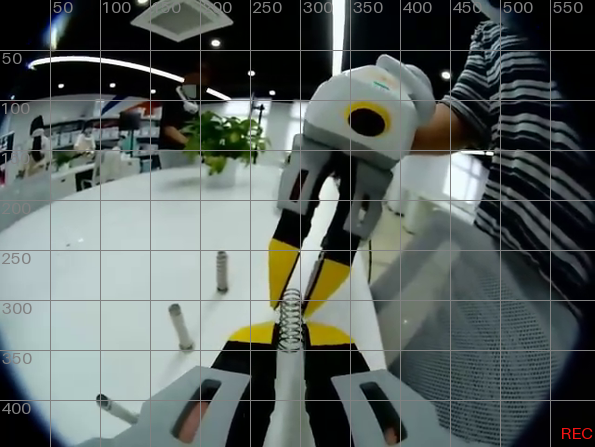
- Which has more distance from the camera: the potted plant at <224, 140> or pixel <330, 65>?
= pixel <330, 65>
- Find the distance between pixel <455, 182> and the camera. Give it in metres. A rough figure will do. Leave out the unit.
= 3.07
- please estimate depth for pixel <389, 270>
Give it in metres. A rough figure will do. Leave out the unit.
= 0.29
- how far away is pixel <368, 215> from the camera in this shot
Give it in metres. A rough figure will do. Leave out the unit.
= 0.14
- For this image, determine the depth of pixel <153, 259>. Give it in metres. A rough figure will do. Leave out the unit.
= 0.26
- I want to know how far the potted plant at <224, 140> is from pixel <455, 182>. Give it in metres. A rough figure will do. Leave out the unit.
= 4.43
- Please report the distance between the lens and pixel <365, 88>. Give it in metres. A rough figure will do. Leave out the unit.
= 0.08
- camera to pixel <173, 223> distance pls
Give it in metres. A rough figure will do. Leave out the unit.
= 0.39
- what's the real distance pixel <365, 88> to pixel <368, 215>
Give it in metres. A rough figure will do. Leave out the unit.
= 0.09
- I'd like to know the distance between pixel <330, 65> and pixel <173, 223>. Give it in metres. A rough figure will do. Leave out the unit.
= 4.18
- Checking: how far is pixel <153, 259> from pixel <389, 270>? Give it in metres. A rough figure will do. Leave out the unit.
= 0.38
